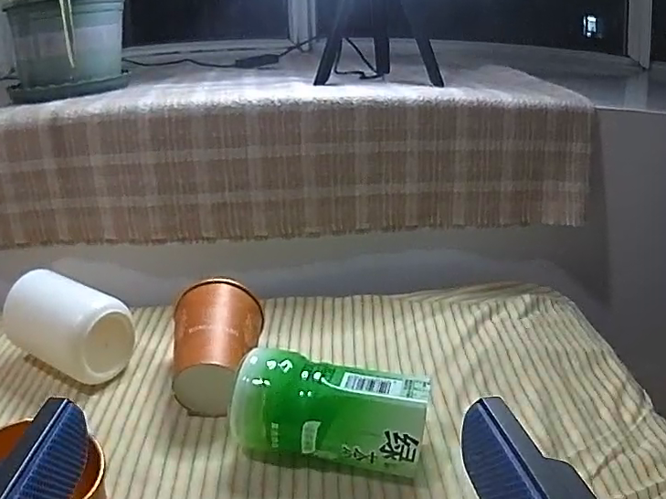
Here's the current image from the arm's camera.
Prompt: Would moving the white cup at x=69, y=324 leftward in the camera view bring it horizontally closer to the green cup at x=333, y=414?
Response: No

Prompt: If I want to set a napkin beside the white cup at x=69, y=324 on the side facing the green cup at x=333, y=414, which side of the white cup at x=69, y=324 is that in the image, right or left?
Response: Right

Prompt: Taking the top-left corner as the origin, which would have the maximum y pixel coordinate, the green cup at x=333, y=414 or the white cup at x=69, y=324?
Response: The green cup

